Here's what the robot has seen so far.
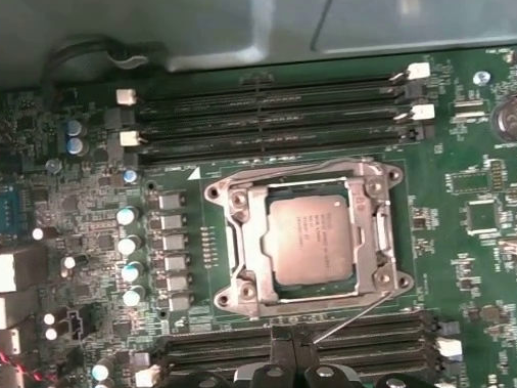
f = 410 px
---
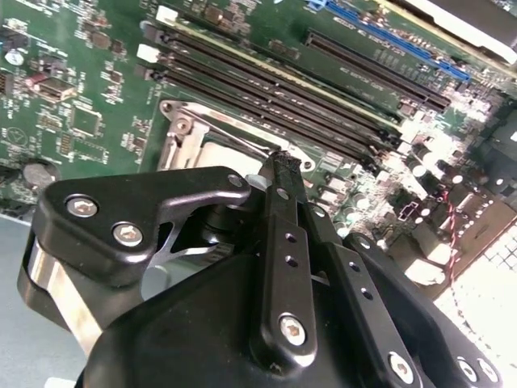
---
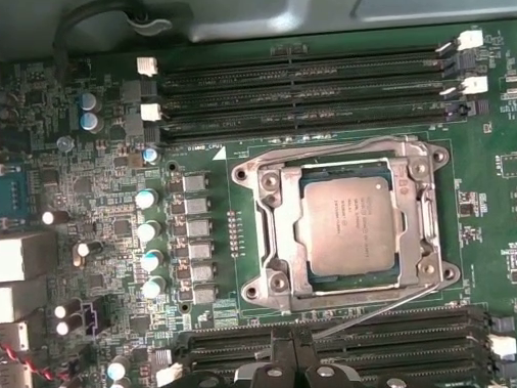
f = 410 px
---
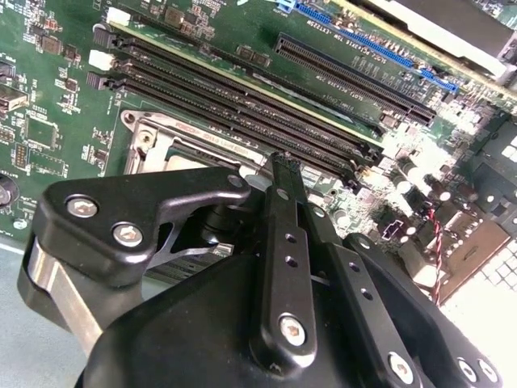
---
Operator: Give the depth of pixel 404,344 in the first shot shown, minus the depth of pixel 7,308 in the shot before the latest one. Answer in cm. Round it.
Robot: 4 centimetres
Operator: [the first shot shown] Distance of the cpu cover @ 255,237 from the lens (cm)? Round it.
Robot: 20 centimetres
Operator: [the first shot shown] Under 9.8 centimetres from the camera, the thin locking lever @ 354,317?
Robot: nope
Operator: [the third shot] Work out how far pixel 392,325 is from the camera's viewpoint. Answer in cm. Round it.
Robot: 19 centimetres
